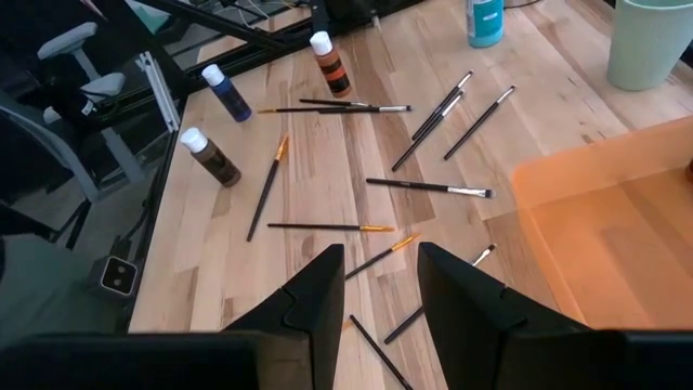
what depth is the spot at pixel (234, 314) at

It's about 39.9cm away.

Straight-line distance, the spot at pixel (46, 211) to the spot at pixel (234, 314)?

Roughly 261.1cm.

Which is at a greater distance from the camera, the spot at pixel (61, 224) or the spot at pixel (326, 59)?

It's the spot at pixel (61, 224).

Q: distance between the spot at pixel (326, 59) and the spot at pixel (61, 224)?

My estimate is 238.8cm.

